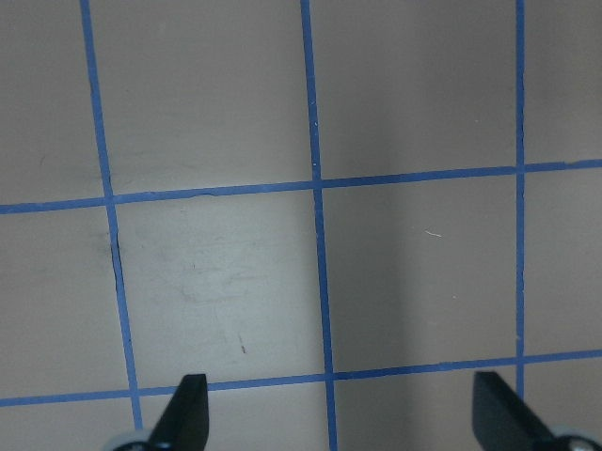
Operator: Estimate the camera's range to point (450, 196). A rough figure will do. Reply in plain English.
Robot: It's about 52cm away.
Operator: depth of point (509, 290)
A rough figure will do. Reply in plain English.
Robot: 54cm, roughly.
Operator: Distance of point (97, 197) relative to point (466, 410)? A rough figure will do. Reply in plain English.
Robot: About 52cm.
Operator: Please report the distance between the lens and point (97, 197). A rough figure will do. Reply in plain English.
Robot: 50cm or so.
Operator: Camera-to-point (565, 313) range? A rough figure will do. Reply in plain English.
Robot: Around 54cm.
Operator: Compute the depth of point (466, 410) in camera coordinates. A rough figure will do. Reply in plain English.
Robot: 56cm or so.
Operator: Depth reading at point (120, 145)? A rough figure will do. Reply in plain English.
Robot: Close to 50cm.
